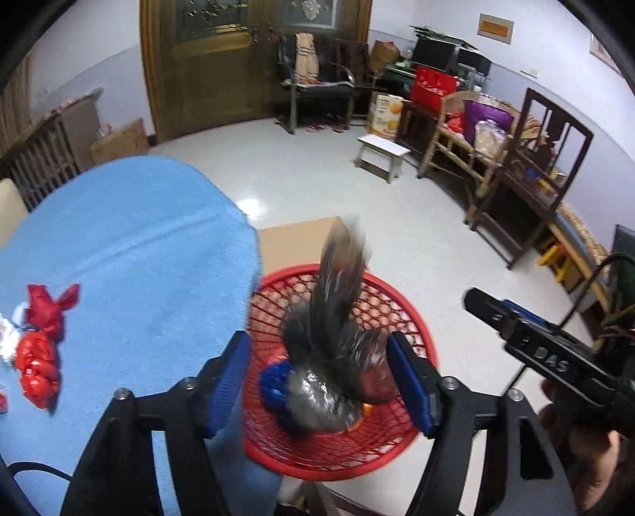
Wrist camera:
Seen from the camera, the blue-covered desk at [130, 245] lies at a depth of 24.3 centimetres.
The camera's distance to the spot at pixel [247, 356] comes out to 10.9 centimetres.
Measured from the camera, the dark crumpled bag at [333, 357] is 12.7 centimetres away.
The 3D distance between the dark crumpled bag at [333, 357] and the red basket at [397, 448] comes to 14.7 centimetres.
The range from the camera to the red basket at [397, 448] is 17.8 centimetres.
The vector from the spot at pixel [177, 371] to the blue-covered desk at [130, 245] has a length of 18.4 centimetres.
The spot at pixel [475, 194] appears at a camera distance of 120.0 centimetres.
